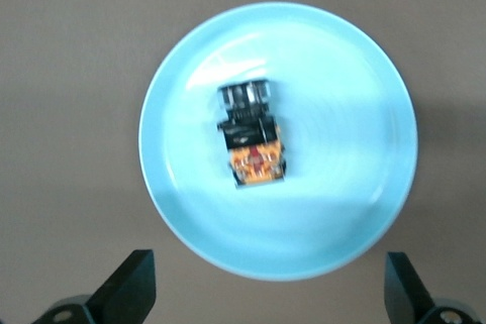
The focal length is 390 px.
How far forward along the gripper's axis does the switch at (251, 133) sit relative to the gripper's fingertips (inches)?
Still 3.5 in.

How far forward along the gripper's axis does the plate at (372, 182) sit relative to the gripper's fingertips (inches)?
Still 4.4 in.

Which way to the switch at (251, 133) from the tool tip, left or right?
Left for the switch at (251, 133).

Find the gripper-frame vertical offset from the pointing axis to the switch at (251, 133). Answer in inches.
It's 1.9 in up in the gripper's frame.

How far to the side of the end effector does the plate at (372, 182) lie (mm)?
About 65 mm right, I think.

